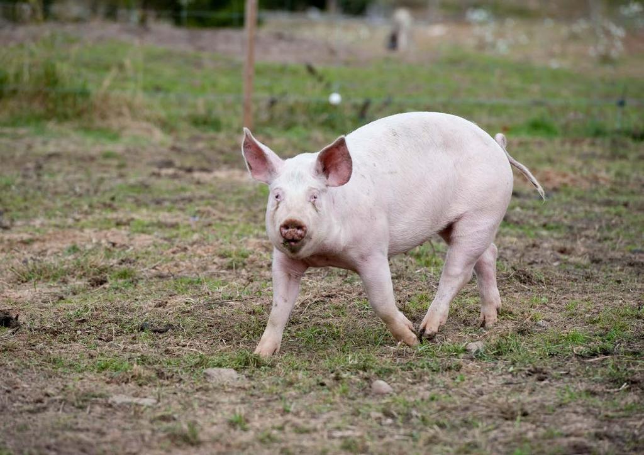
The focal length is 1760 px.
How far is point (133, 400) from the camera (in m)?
7.086
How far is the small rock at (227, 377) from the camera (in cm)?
764.5
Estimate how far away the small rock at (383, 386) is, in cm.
729.3
